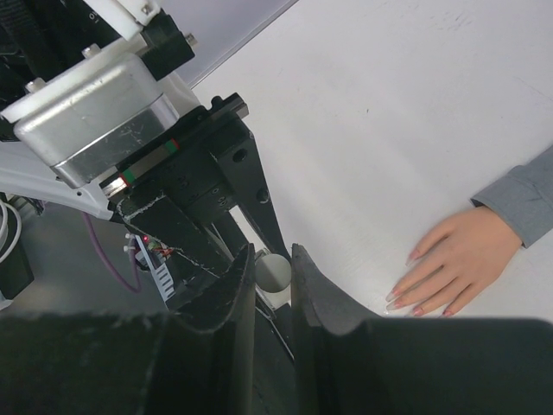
Which of point (450, 118) or point (389, 35) is the shorter distance from the camera?
A) point (450, 118) B) point (389, 35)
-> A
Estimate the distance that separates point (535, 41) and point (450, 118).
A) 59.8 inches B) 13.2 inches C) 28.1 inches D) 6.2 inches
-> D
depth of point (373, 212) relative to point (248, 302), how much more
A) 4.3 inches B) 2.3 inches C) 15.2 inches D) 8.1 inches
-> C
From this vantage point, how far off is point (535, 41)?
A) 18.5 inches B) 9.6 inches C) 35.6 inches D) 5.0 inches
-> A
Please tell me the depth of point (78, 218) as seen from the camera.
A) 40.4 inches B) 10.5 inches C) 16.5 inches D) 25.8 inches
-> D
